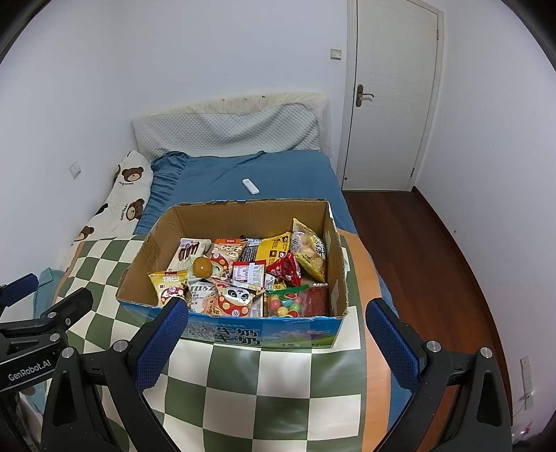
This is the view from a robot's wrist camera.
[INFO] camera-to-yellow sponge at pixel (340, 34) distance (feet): Not in frame
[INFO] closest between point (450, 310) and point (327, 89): point (450, 310)
